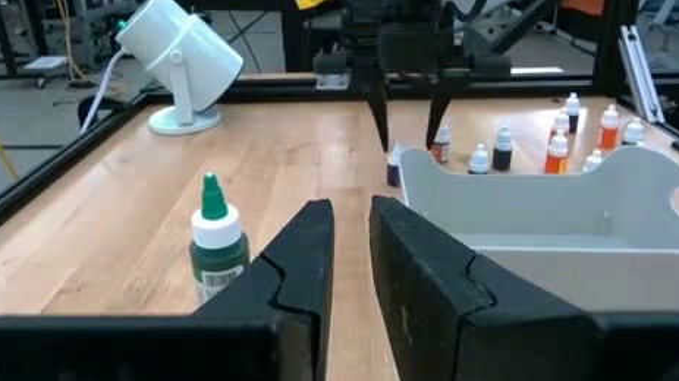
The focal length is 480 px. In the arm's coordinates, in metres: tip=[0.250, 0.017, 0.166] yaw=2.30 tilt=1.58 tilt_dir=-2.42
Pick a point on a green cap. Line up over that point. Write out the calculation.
Green cap: at (213, 195)
Where the gripper would land: below the image
Error right in the image ≈ -0.063 m
Error up in the image ≈ 0.135 m
Image right, in the arm's axes = (cos(yaw), sin(yaw)) = (cos(2.30), sin(2.30)) = (-0.666, 0.746)
Image up, in the arm's axes = (-sin(yaw), cos(yaw)) = (-0.746, -0.666)
Move = error right * image right + error up * image up = -0.063 * (-0.666, 0.746) + 0.135 * (-0.746, -0.666) = (-0.059, -0.137) m
Goal = tip + move = (0.250, 0.017) + (-0.059, -0.137) = (0.191, -0.120) m
Distance to move = sqrt((-0.059)^2 + (-0.137)^2) = 0.149 m
Lined up to begin with (within 0.02 m)? 0.149 >= 0.02, so no
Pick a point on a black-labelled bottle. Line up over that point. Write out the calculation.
Black-labelled bottle: at (219, 248)
Where the gripper would land: below the image
Error right in the image ≈ -0.061 m
Error up in the image ≈ 0.127 m
Image right, in the arm's axes = (cos(yaw), sin(yaw)) = (cos(2.30), sin(2.30)) = (-0.666, 0.746)
Image up, in the arm's axes = (-sin(yaw), cos(yaw)) = (-0.746, -0.666)
Move = error right * image right + error up * image up = -0.061 * (-0.666, 0.746) + 0.127 * (-0.746, -0.666) = (-0.054, -0.130) m
Goal = tip + move = (0.250, 0.017) + (-0.054, -0.130) = (0.196, -0.113) m
Distance to move = sqrt((-0.054)^2 + (-0.130)^2) = 0.141 m
Lined up to begin with (within 0.02 m)? 0.141 >= 0.02, so no
